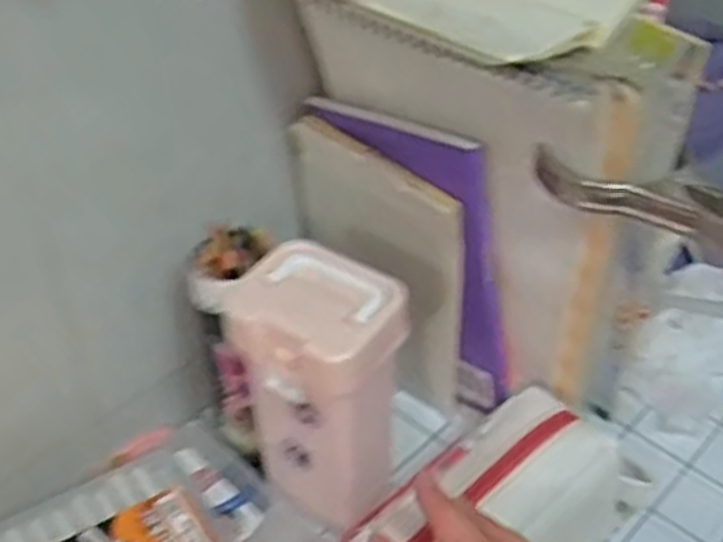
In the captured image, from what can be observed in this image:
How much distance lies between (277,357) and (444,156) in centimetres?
14.8

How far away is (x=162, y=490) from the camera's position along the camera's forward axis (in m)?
0.562

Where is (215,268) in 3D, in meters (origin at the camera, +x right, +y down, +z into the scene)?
(-0.080, -0.001, 0.544)

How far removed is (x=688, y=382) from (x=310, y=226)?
30.5 centimetres

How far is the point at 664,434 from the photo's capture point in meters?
0.649

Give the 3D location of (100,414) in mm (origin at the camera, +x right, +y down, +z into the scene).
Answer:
(-155, 87, 590)

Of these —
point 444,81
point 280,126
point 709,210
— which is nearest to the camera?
point 709,210

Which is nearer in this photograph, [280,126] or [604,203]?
[604,203]

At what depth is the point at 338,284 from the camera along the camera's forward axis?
0.510 m

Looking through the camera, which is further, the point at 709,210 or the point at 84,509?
the point at 84,509

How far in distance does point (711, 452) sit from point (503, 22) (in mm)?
348

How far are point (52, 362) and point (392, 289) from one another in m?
0.200

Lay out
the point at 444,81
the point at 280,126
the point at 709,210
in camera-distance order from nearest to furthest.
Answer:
the point at 709,210 < the point at 444,81 < the point at 280,126

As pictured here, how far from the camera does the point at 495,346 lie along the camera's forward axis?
0.595 meters

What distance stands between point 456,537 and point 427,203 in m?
0.198

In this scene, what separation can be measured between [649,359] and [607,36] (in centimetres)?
30.9

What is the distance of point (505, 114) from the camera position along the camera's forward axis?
20.10 inches

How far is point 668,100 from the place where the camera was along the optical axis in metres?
0.502

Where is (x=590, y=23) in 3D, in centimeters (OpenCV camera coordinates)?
(12.1, -12.9, 48.2)

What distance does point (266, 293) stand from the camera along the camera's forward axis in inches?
19.81

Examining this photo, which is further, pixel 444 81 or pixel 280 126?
pixel 280 126

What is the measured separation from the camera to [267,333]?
49.1 centimetres

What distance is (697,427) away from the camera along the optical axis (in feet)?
2.141
